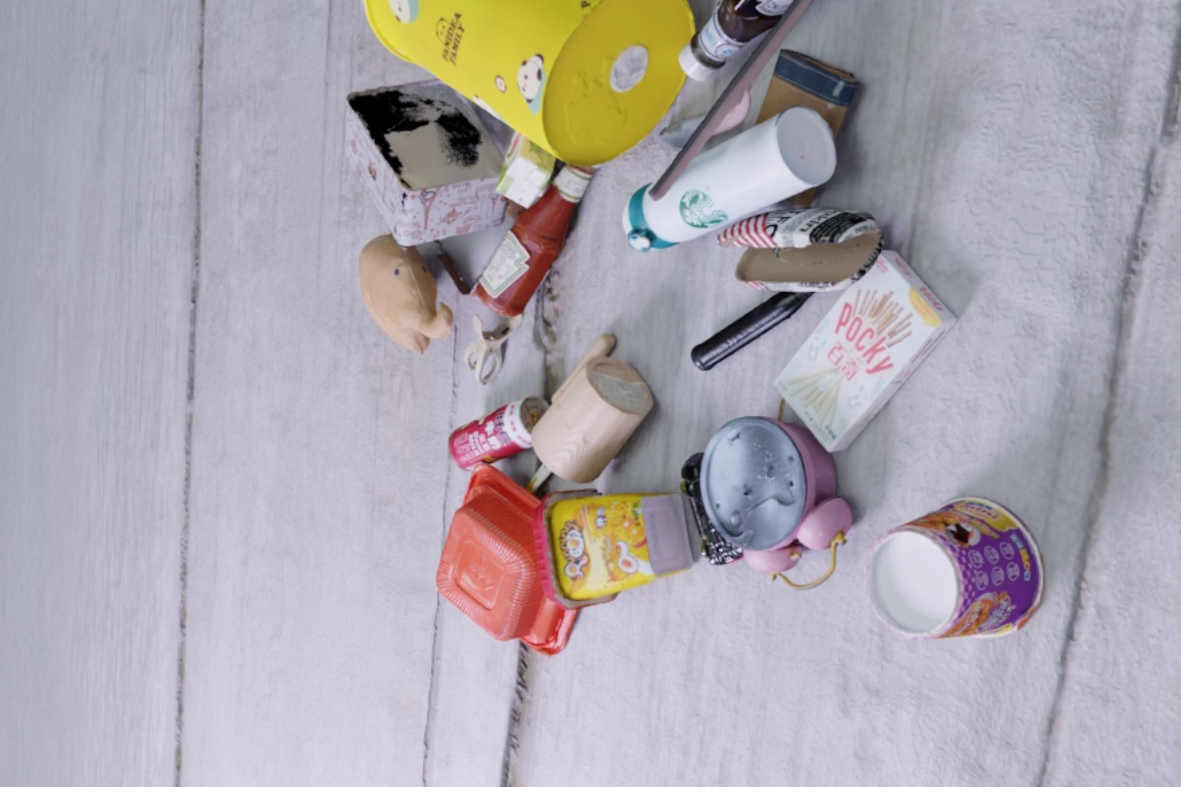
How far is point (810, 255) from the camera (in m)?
0.997
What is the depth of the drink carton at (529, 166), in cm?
125.6
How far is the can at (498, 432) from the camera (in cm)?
135.0
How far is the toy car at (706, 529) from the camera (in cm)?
113.9
